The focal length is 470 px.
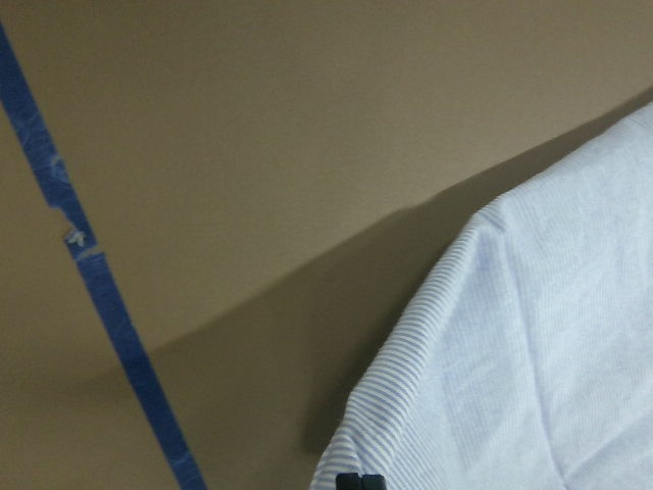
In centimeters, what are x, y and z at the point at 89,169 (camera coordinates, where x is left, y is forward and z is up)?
(8.8, 17.5, 2.9)

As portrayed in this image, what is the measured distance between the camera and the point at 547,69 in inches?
9.84

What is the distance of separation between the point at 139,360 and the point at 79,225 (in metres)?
0.059

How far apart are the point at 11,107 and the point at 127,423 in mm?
127

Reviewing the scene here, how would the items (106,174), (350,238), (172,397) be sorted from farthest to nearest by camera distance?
1. (350,238)
2. (172,397)
3. (106,174)

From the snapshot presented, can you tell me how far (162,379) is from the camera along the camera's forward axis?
0.197 m

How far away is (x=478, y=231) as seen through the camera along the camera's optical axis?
23.1cm

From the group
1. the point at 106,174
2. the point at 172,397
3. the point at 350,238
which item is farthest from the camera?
the point at 350,238

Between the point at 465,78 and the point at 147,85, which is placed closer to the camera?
the point at 147,85

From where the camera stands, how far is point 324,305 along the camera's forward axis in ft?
0.724

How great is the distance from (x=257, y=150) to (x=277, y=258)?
0.155ft

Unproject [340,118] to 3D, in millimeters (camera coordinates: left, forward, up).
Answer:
(-6, 210, 57)

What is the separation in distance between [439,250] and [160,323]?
137 mm

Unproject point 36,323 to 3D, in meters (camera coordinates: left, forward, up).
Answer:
(0.108, 0.176, -0.028)

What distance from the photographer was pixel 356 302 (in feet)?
0.744

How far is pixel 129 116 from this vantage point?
0.177m

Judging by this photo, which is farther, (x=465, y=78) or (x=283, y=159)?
(x=465, y=78)

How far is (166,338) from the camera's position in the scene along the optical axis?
0.641ft

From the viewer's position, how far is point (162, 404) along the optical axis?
199mm

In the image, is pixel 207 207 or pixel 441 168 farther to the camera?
pixel 441 168

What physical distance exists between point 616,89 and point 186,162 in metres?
0.244

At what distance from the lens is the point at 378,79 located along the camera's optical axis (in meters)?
0.214

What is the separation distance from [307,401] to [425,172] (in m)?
0.124
